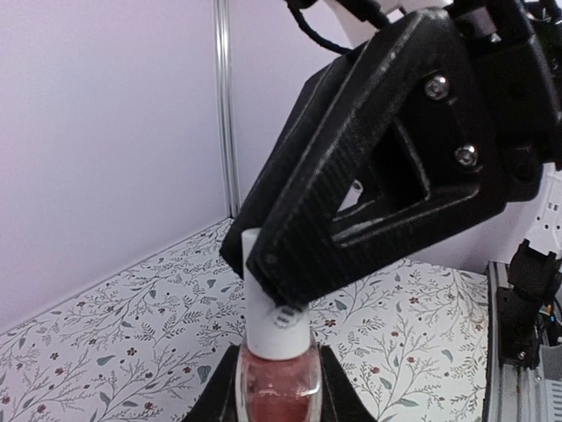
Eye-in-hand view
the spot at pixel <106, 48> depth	19.9 inches.
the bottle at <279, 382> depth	2.7 inches.
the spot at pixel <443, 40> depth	2.5 inches.
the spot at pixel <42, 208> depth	17.9 inches.
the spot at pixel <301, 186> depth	2.4 inches.
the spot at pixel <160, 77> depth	25.1 inches.
